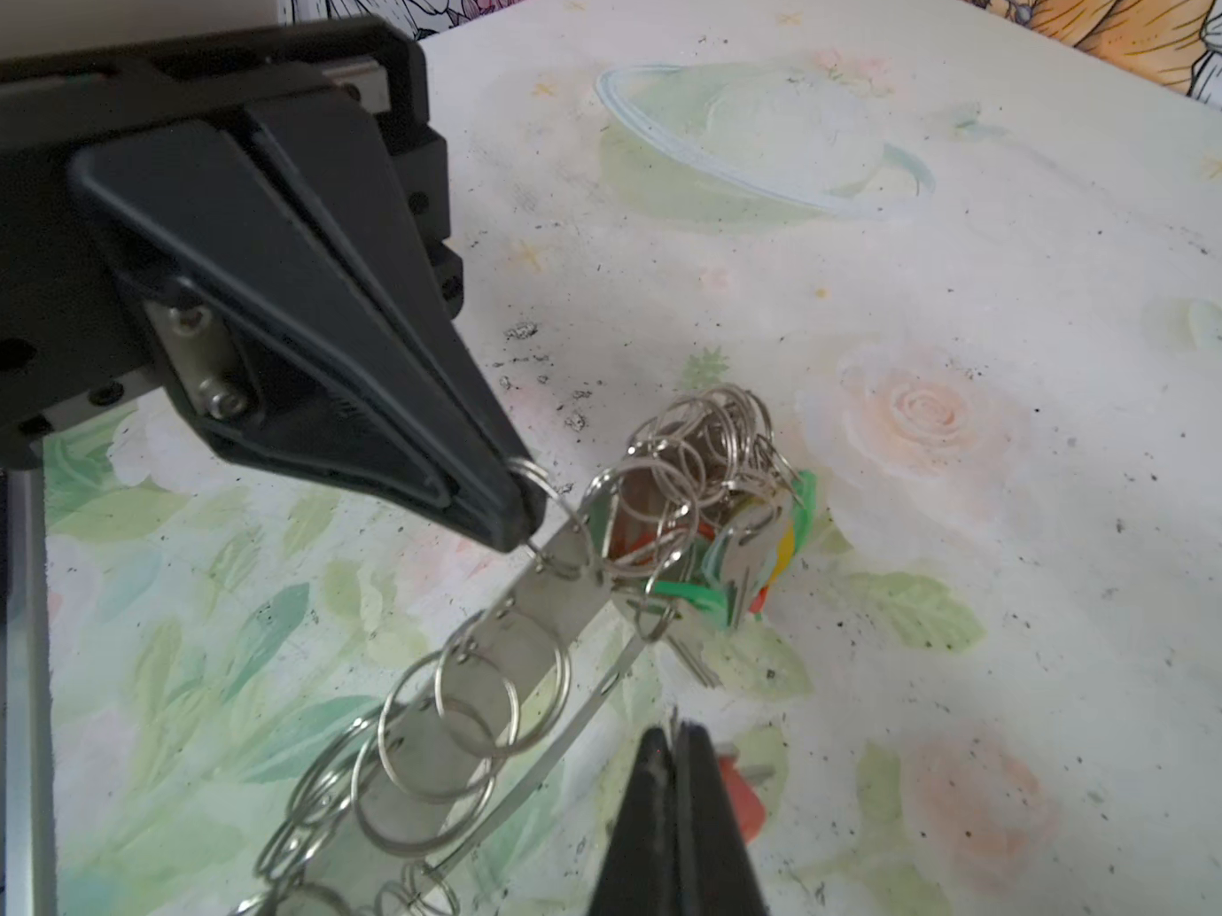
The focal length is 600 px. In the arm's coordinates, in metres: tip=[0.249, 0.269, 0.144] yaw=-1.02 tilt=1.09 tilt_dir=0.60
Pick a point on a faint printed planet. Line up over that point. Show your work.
Faint printed planet: at (770, 128)
Where the gripper would land: (703, 823)
Offset right in the image ≈ 0.062 m
Offset up in the image ≈ 0.390 m
Image right, in the arm's axes = (cos(yaw), sin(yaw)) = (cos(-1.02), sin(-1.02)) = (0.523, -0.852)
Image up, in the arm's axes = (-sin(yaw), cos(yaw)) = (0.852, 0.523)
Move = offset right × image right + offset up × image up = 0.062 × (0.523, -0.852) + 0.390 × (0.852, 0.523) = (0.365, 0.151) m
Target = tip + move = (0.249, 0.269) + (0.365, 0.151) = (0.614, 0.420) m
Length of the move = √(0.365² + 0.151²) = 0.395 m
Lined up to begin with (within 0.02 m)? 0.395 ≥ 0.02, so no
